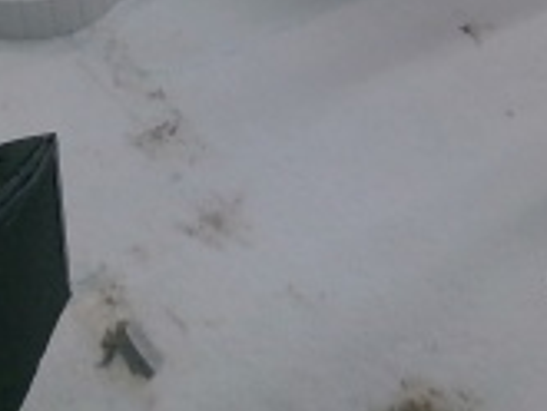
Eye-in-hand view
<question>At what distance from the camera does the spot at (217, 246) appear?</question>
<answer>19.0 cm</answer>
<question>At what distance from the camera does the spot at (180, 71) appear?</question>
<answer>23.6 cm</answer>
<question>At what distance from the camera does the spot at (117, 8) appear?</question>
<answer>25.7 cm</answer>
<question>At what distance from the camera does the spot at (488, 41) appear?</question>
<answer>25.6 cm</answer>
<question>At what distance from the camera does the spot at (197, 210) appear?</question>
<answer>19.8 cm</answer>
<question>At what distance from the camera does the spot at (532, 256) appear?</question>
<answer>19.4 cm</answer>
